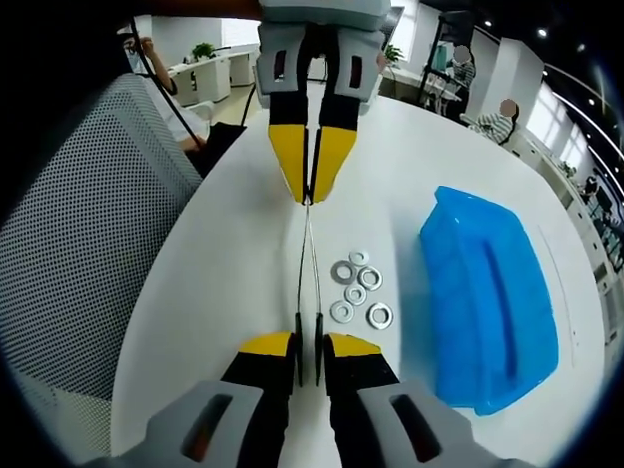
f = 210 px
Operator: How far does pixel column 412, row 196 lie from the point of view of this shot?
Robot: 22.0 cm
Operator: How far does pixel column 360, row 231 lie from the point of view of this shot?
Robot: 18.0 cm
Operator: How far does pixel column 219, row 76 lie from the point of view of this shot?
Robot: 223.2 cm
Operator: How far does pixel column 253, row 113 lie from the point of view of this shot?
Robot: 213.2 cm
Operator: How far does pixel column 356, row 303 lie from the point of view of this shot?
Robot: 13.8 cm
